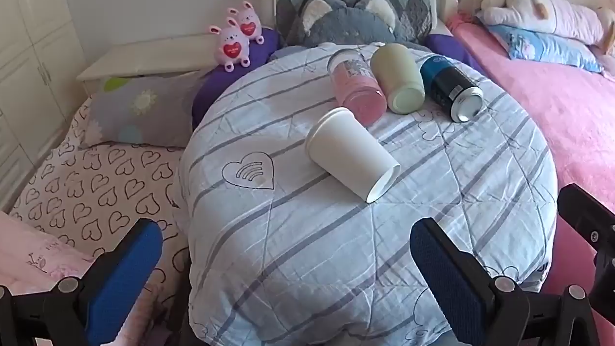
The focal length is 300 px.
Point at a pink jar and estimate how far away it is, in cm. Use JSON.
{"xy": [357, 89], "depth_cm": 38.7}
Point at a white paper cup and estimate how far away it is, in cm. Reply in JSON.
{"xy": [338, 144], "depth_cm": 31.3}
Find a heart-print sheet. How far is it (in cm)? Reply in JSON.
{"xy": [86, 199], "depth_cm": 92.1}
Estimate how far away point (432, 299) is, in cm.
22.1
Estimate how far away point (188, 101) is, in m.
1.087
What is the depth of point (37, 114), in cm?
138.8
